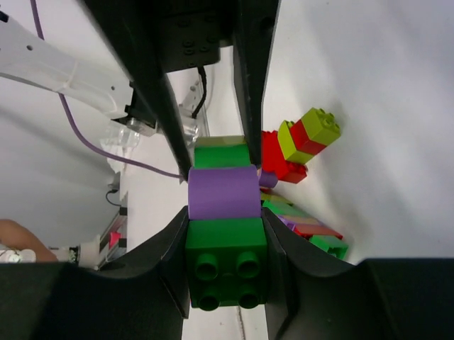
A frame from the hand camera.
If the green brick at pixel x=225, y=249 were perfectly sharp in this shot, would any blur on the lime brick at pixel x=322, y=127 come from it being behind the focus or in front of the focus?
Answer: Behind the focus.
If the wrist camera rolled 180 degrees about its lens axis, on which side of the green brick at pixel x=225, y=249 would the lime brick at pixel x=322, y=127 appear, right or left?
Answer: Left.
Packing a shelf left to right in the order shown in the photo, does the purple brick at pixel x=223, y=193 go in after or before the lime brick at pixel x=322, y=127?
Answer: Before.
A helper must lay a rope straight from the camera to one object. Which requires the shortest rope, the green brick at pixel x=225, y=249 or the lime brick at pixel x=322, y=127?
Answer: The green brick.
